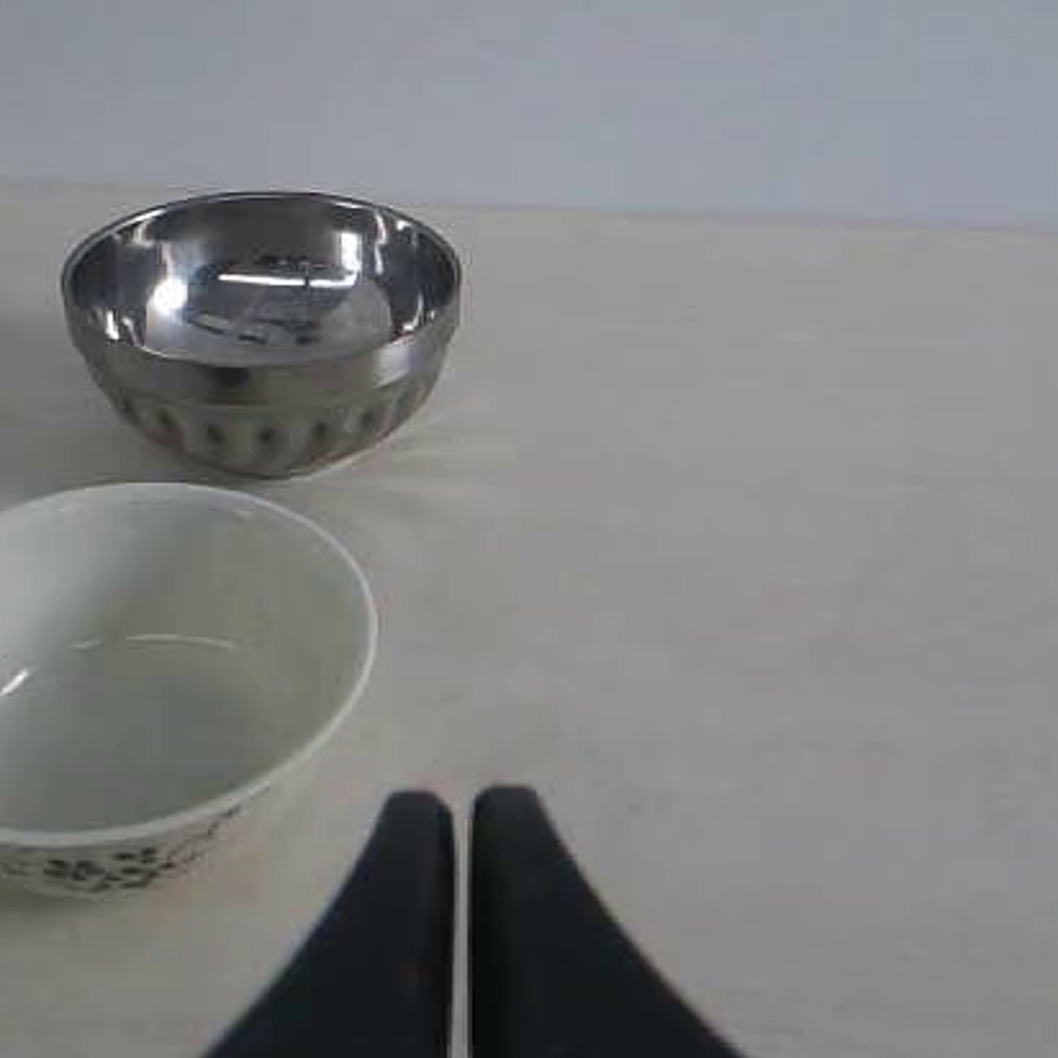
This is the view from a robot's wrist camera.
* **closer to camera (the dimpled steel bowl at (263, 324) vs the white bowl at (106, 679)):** white bowl
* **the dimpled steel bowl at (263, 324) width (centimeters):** 13
